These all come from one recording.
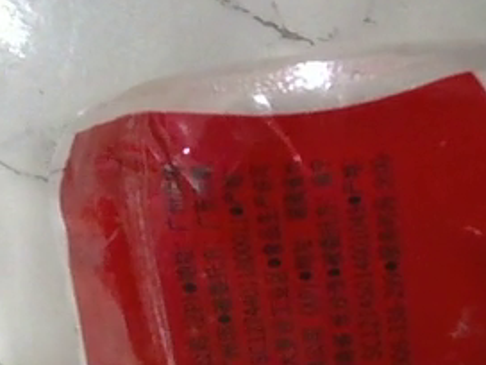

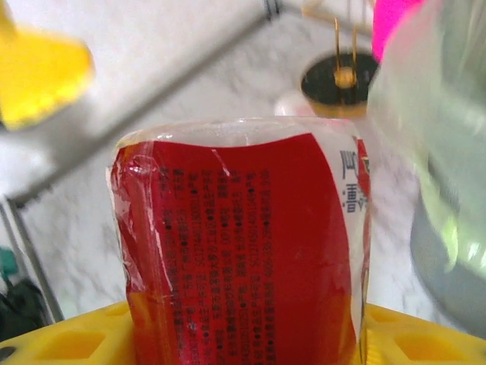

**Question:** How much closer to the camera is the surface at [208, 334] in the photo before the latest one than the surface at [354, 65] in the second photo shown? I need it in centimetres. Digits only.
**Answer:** 49.3

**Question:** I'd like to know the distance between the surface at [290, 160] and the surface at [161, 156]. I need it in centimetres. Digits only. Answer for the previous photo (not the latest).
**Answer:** 1.1

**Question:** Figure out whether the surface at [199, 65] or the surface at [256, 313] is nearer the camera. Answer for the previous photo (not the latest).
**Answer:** surface at [256, 313]

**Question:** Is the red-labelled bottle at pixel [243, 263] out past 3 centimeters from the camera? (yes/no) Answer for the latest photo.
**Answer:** yes

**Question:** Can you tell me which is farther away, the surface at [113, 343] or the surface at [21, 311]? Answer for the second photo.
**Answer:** surface at [21, 311]

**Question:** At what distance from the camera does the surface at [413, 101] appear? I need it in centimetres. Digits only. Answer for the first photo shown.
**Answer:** 6.3

